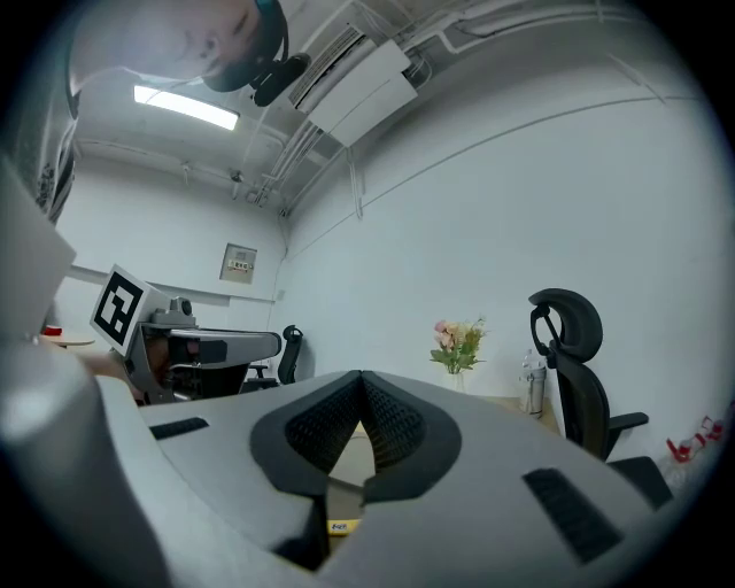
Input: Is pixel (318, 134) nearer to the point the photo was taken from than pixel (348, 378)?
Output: No
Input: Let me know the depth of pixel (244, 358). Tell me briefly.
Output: Approximately 0.127 metres.
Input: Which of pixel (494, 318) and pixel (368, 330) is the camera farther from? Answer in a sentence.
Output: Pixel (368, 330) lies farther out.
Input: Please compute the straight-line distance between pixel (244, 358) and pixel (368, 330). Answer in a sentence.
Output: My estimate is 1.122 metres.
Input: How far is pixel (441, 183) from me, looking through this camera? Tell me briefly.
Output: Maybe 0.957 metres.
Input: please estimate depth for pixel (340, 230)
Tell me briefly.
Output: 1.667 metres from the camera.
